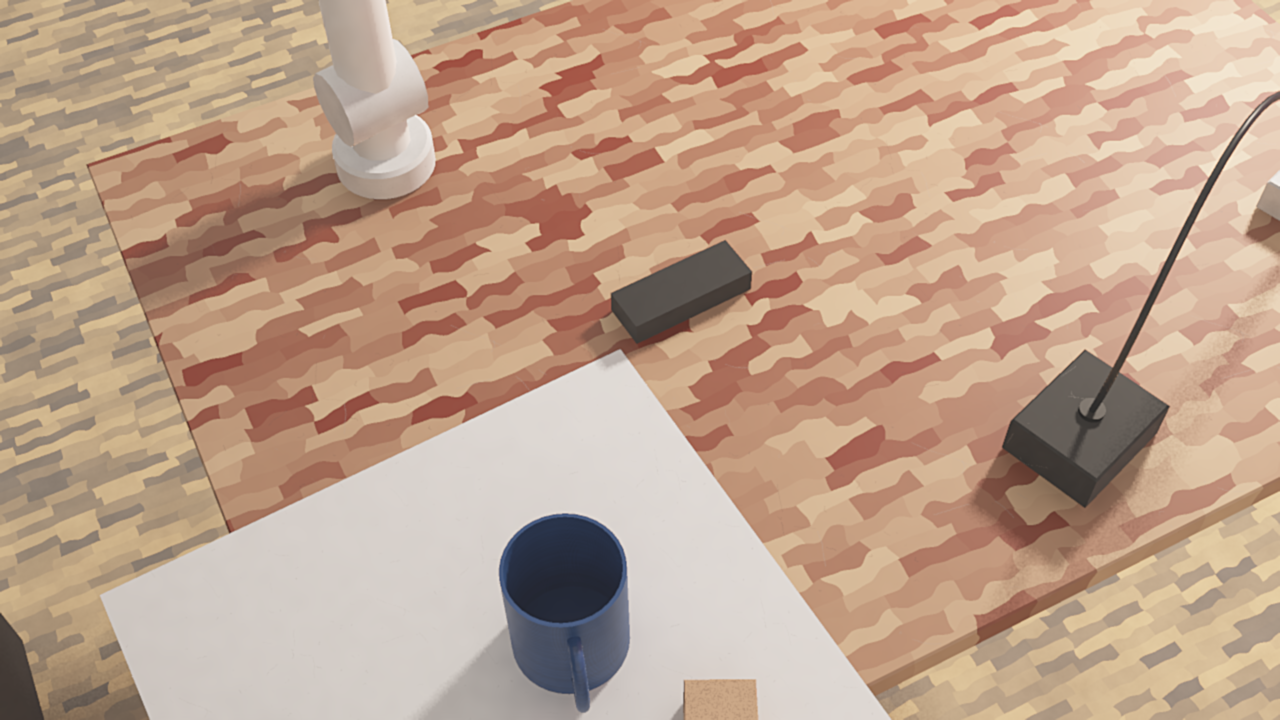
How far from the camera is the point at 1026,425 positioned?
1.168 metres

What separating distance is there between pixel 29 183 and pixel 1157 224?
1877mm

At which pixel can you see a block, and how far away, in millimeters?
(681, 291), 1280 millimeters

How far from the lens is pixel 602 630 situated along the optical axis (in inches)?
40.07

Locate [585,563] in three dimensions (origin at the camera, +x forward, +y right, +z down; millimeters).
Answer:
(1097, -41, 153)

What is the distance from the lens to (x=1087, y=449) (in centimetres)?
115.4

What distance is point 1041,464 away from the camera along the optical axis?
1177mm

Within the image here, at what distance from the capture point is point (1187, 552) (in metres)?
2.002

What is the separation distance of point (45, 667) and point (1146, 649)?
1.453m

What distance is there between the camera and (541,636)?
101.0cm

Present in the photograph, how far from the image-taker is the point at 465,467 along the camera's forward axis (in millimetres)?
1202

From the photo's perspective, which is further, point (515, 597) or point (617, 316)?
point (617, 316)

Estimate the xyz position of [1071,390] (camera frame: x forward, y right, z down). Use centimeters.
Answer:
(118.8, 35.3, 2.5)

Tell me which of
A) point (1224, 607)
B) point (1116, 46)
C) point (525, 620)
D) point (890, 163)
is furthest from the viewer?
point (1224, 607)

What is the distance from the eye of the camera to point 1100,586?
197.2 centimetres

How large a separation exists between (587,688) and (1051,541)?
40.1cm

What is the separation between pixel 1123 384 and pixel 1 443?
1638mm

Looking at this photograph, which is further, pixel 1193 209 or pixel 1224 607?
pixel 1224 607
